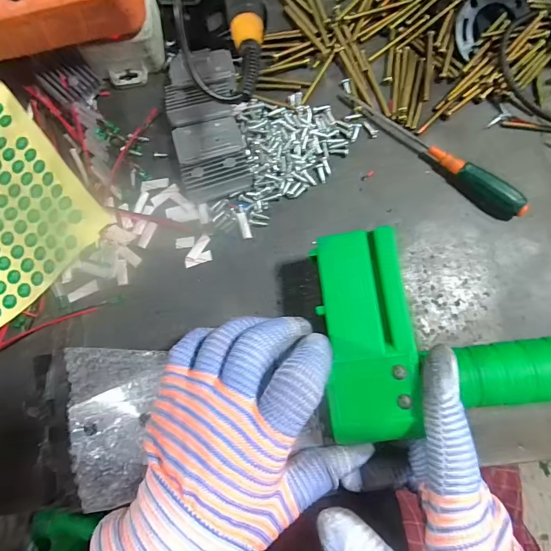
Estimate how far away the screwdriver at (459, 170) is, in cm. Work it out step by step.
Edges: (366, 106), (521, 215)
Physical size parallel to the image plane ≈ 13.3 cm
Size in the image = sqrt((521 - 366)^2 + (215 - 106)^2) = 189 px
Focal length ≈ 380 px
Distance from the camera = focal length * physical size / size in the image = 380 * 13.3 / 189 = 26.7 cm
